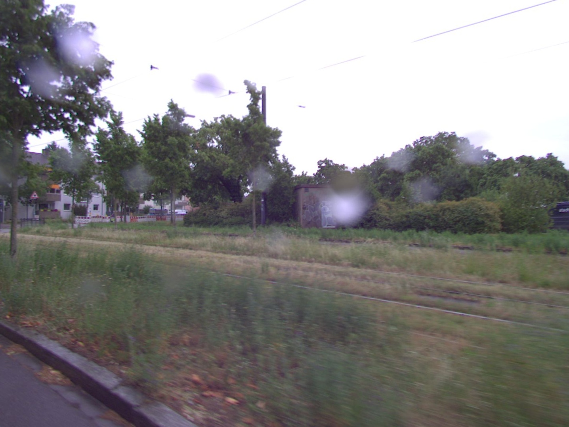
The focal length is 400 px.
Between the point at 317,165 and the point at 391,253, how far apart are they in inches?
1911

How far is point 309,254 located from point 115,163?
53.9 ft

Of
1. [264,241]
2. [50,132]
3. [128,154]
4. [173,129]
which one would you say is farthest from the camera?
[128,154]

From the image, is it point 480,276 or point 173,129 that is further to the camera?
point 173,129

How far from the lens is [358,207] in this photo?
26.2 meters

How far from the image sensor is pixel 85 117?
27.2 feet

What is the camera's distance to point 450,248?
12.8 metres

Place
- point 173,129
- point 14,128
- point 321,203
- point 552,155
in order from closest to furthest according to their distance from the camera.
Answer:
point 14,128
point 173,129
point 321,203
point 552,155

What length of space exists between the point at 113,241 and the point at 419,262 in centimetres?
1643

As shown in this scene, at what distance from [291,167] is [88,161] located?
586 inches

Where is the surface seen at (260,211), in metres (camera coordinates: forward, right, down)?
(32.01, -1.95, -0.19)

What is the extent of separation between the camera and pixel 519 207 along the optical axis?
22.3 m

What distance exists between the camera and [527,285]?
866cm

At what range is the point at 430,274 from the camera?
9998mm

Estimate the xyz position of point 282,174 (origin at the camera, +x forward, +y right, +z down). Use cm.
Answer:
(2991, -14, -288)

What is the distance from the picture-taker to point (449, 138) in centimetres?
7495

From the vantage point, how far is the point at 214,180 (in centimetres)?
3694

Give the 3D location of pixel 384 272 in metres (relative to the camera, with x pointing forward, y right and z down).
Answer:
(10.12, 2.52, 1.46)

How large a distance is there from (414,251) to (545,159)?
4253 centimetres

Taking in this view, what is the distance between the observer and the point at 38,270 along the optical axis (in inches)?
297

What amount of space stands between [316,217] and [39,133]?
23079mm

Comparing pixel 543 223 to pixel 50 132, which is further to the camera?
pixel 543 223

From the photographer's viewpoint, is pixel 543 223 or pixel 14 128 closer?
pixel 14 128
